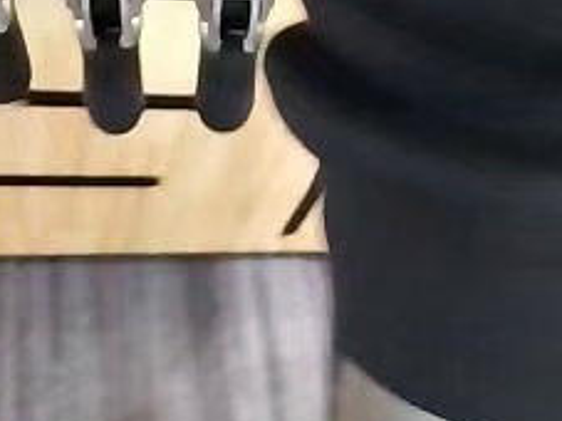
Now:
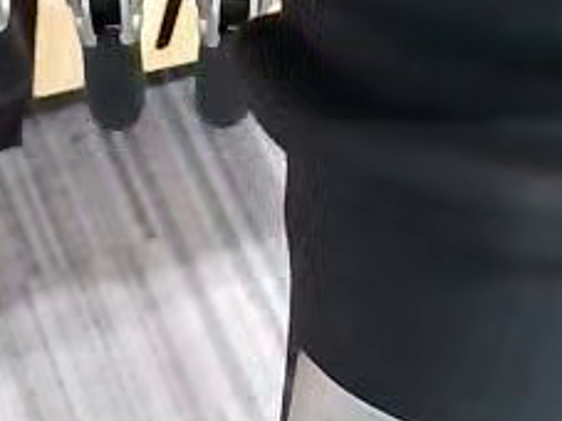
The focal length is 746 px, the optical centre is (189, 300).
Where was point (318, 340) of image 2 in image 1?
on the gripper
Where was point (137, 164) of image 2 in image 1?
hidden
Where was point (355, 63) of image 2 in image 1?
on the gripper
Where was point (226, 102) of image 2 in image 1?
on the gripper
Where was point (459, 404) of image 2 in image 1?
on the gripper
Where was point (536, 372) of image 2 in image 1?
on the gripper
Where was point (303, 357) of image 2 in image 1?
on the gripper
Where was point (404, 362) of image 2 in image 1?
on the gripper
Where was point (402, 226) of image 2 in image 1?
on the gripper
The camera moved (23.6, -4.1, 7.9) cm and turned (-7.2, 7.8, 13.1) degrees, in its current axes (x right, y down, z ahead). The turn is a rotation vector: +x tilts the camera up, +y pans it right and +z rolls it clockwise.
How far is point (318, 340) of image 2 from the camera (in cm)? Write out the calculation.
Same point in image 1: it moves with the camera, so can't triangulate
Depth ≈ 7.7 cm
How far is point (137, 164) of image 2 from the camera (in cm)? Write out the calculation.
Same point in image 1: hidden, so can't triangulate
Depth ≈ 75.6 cm
